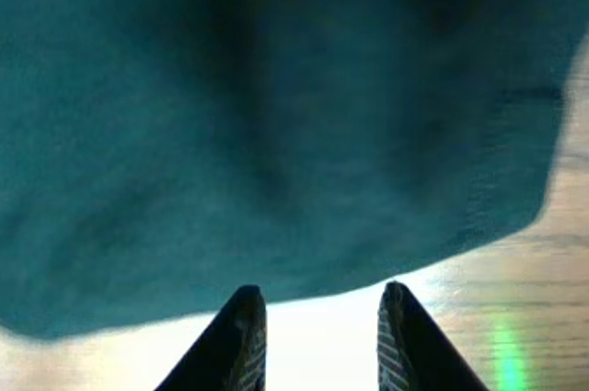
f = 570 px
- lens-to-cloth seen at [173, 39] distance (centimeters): 10.2
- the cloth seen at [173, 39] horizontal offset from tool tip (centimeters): 2.7 left
